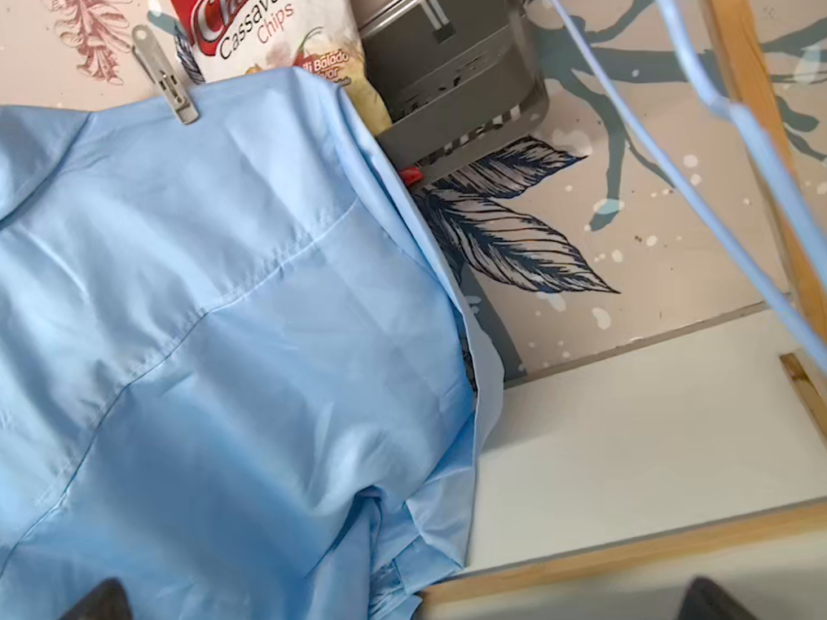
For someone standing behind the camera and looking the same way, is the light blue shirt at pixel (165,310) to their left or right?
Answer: left
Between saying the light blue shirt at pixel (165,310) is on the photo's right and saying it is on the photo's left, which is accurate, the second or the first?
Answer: the second
